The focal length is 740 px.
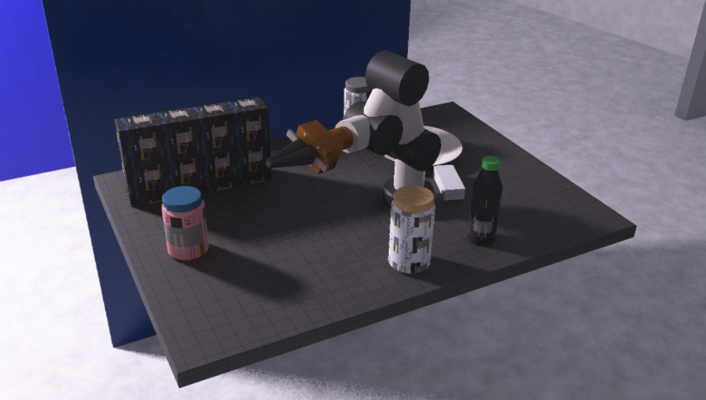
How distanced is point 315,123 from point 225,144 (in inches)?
10.86

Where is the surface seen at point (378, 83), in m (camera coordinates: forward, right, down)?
(1.288, 0.044, -0.202)

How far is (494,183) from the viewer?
4.220 feet

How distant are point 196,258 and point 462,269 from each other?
466 millimetres

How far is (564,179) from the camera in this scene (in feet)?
5.120

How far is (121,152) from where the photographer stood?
138.3 centimetres

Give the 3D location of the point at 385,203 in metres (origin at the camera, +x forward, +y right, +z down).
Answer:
(1.456, 0.063, 0.007)

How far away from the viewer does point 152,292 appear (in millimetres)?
1221

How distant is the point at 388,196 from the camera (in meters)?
1.436

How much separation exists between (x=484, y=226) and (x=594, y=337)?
3.343ft

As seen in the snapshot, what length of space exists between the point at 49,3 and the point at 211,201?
0.567 m

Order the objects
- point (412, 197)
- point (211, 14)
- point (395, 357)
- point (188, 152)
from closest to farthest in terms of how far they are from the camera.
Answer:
point (412, 197) → point (188, 152) → point (211, 14) → point (395, 357)

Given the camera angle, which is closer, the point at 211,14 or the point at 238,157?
the point at 238,157

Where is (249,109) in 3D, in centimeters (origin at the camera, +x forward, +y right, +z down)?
(144.3, -20.2, -17.6)

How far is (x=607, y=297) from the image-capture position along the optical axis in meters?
2.312

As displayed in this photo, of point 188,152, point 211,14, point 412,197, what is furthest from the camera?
point 211,14

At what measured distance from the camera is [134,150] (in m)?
1.384

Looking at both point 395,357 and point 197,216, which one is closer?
point 197,216

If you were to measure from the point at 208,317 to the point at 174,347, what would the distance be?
0.261 feet

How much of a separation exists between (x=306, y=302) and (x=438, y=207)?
1.256 feet

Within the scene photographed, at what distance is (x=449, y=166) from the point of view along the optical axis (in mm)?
1551

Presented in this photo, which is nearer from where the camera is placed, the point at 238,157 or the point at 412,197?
the point at 412,197

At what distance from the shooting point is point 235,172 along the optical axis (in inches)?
58.80
